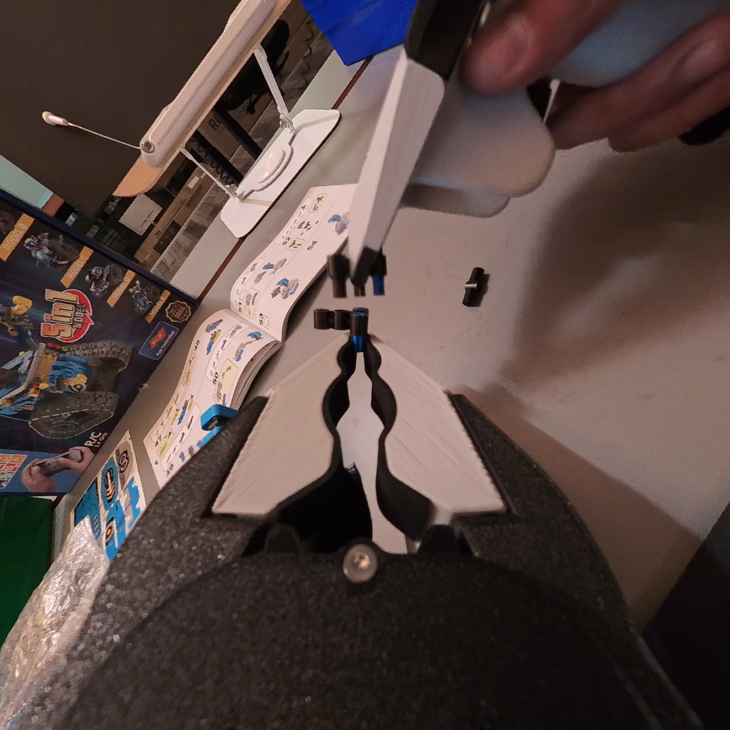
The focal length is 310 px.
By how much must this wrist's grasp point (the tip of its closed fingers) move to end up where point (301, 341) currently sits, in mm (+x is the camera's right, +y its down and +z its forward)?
(-56, -6, 119)

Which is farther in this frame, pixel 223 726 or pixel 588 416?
pixel 588 416

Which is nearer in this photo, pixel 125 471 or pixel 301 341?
pixel 301 341

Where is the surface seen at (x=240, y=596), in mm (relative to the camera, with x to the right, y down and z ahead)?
(-19, 36, 47)

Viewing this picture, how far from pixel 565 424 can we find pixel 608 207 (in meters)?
0.12

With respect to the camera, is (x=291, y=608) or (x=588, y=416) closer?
(x=291, y=608)

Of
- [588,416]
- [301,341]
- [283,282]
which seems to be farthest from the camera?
[283,282]

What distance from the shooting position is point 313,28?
2.50 m

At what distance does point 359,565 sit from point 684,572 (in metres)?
0.12

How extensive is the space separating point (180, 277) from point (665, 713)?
640mm

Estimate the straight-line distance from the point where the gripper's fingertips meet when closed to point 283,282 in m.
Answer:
0.19

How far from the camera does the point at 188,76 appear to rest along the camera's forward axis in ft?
1.04

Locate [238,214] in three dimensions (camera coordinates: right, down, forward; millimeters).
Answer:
(-198, -236, 481)

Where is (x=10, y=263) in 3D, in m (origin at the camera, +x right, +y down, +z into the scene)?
(-0.340, -0.098, 0.294)

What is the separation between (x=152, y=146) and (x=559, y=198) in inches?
15.23

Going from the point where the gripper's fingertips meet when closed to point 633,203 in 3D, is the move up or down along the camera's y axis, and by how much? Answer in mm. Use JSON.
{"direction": "up", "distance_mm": 70}

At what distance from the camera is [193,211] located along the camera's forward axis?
330.4cm

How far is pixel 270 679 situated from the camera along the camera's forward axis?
0.04 metres

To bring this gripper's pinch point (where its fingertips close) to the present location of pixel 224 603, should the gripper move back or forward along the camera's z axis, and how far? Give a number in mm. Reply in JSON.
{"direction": "back", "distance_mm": 106}

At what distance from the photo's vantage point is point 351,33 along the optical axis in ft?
1.39

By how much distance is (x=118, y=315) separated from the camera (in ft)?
1.22

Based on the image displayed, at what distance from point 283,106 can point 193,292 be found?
0.30m

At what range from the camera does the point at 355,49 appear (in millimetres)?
447

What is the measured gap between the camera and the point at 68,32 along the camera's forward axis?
0.29 metres

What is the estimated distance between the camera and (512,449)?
7.8 centimetres

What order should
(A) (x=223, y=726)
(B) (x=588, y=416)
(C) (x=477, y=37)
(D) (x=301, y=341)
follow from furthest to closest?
(D) (x=301, y=341) → (B) (x=588, y=416) → (C) (x=477, y=37) → (A) (x=223, y=726)

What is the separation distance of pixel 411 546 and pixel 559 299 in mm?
150
